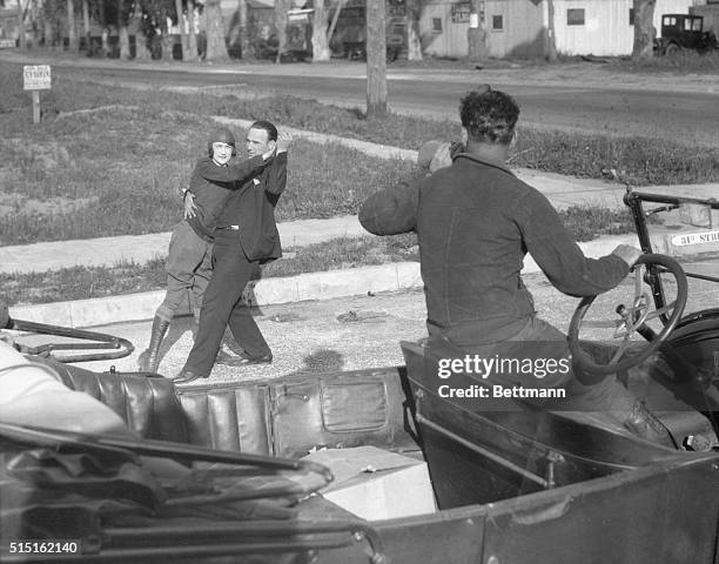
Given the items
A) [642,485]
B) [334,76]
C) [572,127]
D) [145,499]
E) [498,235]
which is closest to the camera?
[145,499]

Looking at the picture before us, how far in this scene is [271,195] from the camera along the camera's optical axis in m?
7.48

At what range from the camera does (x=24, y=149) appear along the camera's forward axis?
19.1 meters

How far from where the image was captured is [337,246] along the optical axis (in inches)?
436

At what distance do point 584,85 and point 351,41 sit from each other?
35.0 meters

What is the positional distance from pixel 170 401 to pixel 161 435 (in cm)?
14

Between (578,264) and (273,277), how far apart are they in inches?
228

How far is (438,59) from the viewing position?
188 feet

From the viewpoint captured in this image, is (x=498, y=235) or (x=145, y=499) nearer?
(x=145, y=499)

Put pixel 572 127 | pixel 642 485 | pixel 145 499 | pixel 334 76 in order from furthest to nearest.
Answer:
pixel 334 76 → pixel 572 127 → pixel 642 485 → pixel 145 499

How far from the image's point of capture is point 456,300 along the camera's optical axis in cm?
425

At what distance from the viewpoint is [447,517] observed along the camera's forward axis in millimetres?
3262

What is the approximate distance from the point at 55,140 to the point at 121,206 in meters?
7.28

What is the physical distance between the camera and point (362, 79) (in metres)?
40.7

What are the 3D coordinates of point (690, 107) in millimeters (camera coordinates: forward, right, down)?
(25469, 7428, -3919)

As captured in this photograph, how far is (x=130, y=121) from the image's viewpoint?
22469 mm

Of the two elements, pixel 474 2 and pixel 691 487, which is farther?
pixel 474 2

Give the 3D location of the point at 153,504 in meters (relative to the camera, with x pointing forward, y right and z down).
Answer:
(2.86, -0.52, 0.56)

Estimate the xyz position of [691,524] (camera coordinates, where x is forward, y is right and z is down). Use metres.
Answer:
(3.71, 1.09, 0.79)

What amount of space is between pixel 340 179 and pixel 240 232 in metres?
8.12

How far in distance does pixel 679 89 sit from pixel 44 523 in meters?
30.5

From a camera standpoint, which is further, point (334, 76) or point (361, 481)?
point (334, 76)

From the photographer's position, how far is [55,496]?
285cm
